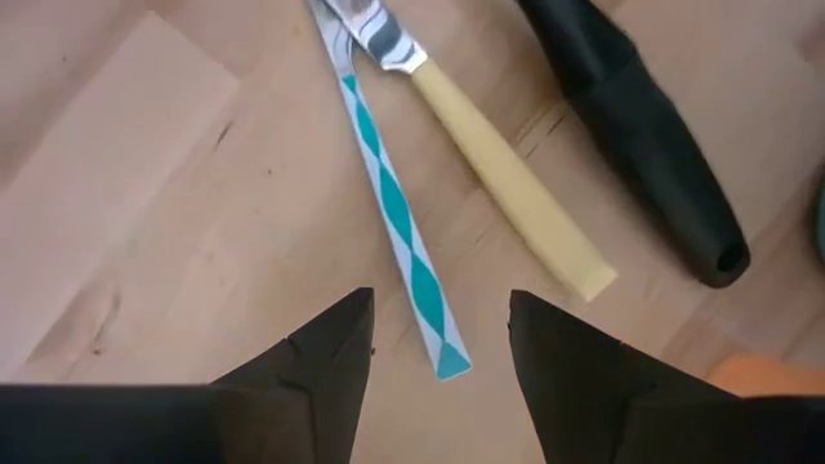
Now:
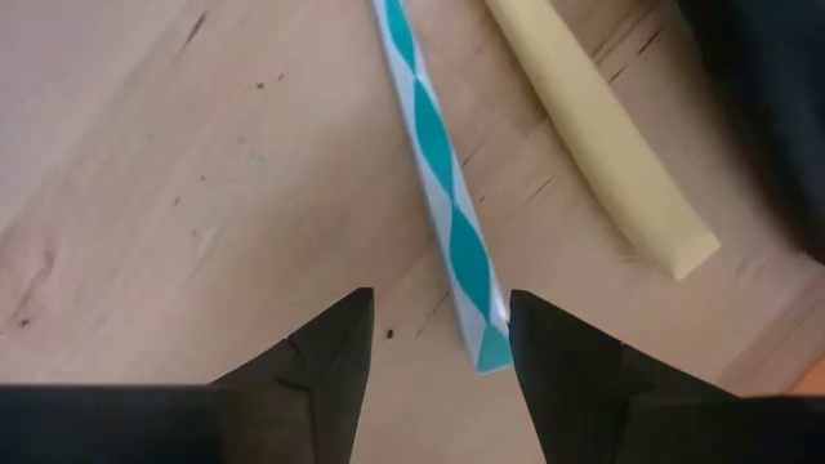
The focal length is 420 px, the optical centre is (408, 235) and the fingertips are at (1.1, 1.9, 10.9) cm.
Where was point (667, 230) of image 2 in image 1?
[575, 265]
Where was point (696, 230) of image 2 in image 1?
[597, 264]
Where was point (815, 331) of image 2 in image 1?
[715, 337]
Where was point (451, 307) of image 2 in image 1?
[416, 330]
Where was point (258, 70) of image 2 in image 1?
[267, 161]
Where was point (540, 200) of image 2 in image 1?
[481, 245]
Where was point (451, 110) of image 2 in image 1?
[408, 184]
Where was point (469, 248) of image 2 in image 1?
[427, 285]
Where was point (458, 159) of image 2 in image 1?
[414, 220]
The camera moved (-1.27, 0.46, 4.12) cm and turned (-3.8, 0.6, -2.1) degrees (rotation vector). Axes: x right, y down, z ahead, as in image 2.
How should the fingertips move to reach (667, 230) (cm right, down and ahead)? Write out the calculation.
Match in image 1: (575, 265)
Lens distortion: small
With the camera's turn undone = (575, 265) rotated by (3.8, -0.6, 2.1) degrees = (569, 243)
Disparity in x = 569 - 667 = -98 px
Pixels from centre = 569 - 408 = 161 px
Depth = (focal length * move right - pixels from centre * move ahead) / disparity = (420 * (-1.27) - 161 * 4.12) / (-98) = (-533.4 - 663.32) / (-98) = -1196.72 / (-98) = 12.2 cm
Right of the camera = (x - centre x) * depth / focal length = (667 - 408) * 12.2 / 420 = 7.5 cm
Down from the camera = (y - centre y) * depth / focal length = (230 - 235) * 12.2 / 420 = -0.1 cm
From the fingertips = (right, down, depth) - fingertips = (7.5, -0.1, 12.2) - (1.1, 1.9, 10.9) = (6.4, -2.0, 1.3) cm
Between the fingers? no
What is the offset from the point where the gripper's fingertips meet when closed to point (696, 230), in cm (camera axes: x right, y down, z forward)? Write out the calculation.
Match in image 1: (597, 264)
Lens distortion: small
With the camera's turn undone = (597, 264) rotated by (3.8, -0.6, 2.1) degrees = (591, 243)
Disparity in x = 591 - 696 = -105 px
Pixels from centre = 591 - 408 = 183 px
Depth = (focal length * move right - pixels from centre * move ahead) / disparity = (420 * (-1.27) - 183 * 4.12) / (-105) = (-533.4 - 753.96) / (-105) = -1287.36 / (-105) = 12.3 cm
Right of the camera = (x - centre x) * depth / focal length = (696 - 408) * 12.3 / 420 = 8.4 cm
Down from the camera = (y - centre y) * depth / focal length = (230 - 235) * 12.3 / 420 = -0.1 cm
From the fingertips = (right, down, depth) - fingertips = (8.4, -0.1, 12.3) - (1.1, 1.9, 10.9) = (7.3, -2.0, 1.4) cm
Between the fingers? no
